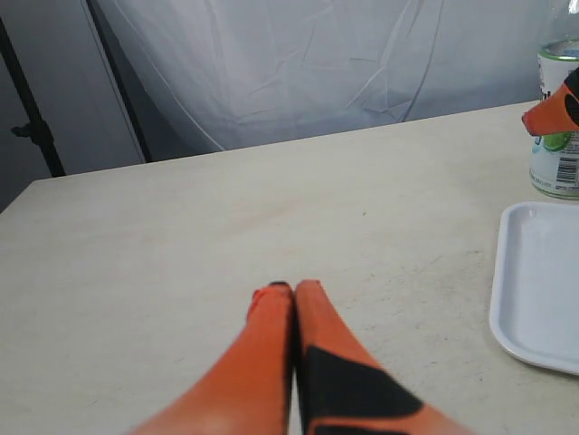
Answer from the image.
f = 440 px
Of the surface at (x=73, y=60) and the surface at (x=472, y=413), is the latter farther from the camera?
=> no
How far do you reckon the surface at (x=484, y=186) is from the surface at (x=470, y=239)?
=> 10.8 centimeters
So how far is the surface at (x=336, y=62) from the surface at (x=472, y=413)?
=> 58.8 centimeters
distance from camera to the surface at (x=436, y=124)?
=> 70.1 centimeters
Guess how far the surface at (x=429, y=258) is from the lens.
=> 42.8 centimeters
